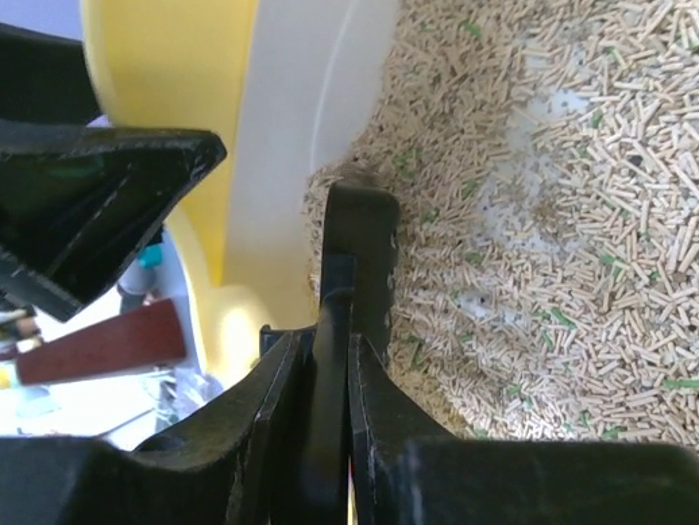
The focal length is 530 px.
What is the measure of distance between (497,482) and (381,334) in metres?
0.160

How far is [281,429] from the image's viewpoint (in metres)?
0.093

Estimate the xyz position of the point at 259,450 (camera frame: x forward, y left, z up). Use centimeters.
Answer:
(7.4, 1.3, -2.7)

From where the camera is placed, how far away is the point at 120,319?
68.4 centimetres

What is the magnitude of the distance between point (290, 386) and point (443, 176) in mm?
160

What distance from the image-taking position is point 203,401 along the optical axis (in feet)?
2.199

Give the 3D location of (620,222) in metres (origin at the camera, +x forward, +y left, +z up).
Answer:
(0.177, -0.090, 0.013)

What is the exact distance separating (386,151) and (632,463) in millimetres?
255

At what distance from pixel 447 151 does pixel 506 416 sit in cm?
12.2

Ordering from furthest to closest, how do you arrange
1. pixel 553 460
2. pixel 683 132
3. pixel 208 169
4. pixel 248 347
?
pixel 248 347 → pixel 208 169 → pixel 683 132 → pixel 553 460

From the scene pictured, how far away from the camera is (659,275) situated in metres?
0.170

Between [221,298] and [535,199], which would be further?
[221,298]

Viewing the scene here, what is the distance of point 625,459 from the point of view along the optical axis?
0.110ft

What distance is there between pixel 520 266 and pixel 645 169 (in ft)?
0.204

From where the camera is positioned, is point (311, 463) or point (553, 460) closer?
point (553, 460)

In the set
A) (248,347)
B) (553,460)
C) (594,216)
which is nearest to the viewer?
(553,460)

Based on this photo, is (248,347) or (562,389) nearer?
(562,389)

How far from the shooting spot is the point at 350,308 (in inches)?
6.94

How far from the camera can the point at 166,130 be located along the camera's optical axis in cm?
18.6

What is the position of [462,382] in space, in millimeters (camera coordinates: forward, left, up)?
(254, -54, -58)

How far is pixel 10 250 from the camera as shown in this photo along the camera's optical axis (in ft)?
0.514

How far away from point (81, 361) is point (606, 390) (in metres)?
0.631

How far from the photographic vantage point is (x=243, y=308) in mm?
286
